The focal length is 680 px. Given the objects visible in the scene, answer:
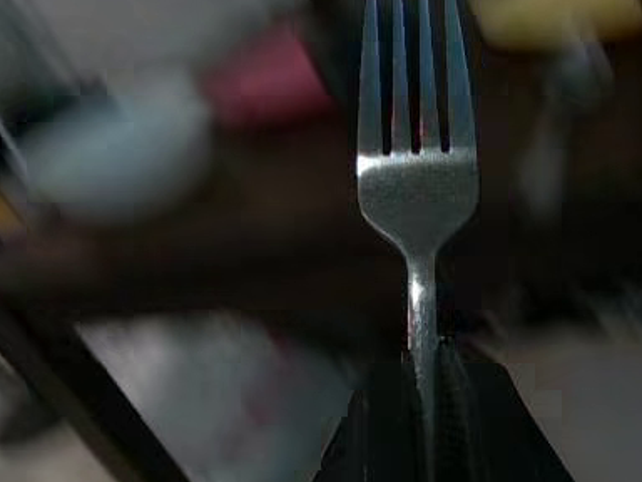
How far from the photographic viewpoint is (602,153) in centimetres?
34.8

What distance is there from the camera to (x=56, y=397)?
624 millimetres

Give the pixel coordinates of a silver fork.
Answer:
[417,166]

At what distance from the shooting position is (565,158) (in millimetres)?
355

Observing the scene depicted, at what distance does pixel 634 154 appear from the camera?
0.34m

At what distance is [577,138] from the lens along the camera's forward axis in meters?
0.37

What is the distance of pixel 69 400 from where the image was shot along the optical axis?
2.051 feet

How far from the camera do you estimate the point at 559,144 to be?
0.36 meters
